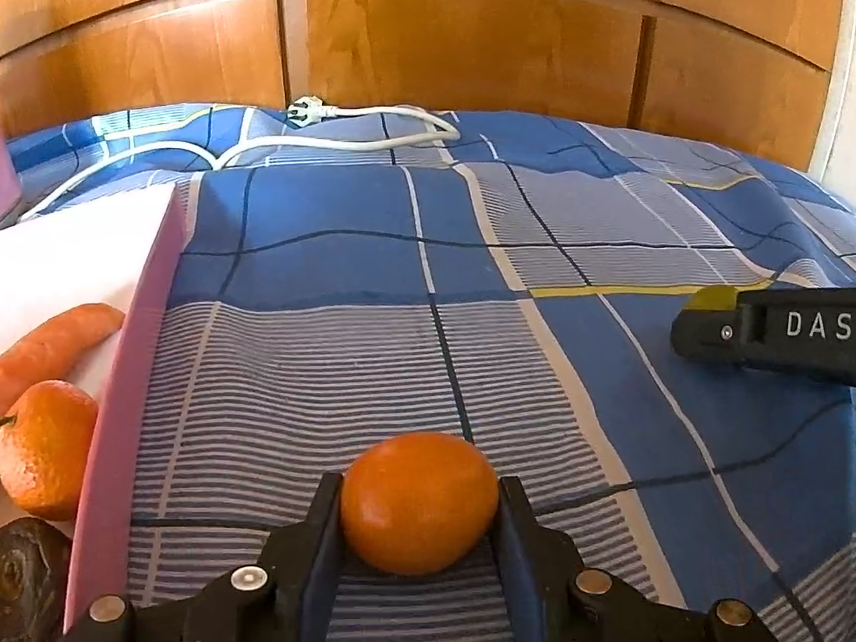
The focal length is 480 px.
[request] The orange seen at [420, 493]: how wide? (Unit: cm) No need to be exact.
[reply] 4 cm
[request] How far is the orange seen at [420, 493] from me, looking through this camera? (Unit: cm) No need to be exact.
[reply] 10 cm
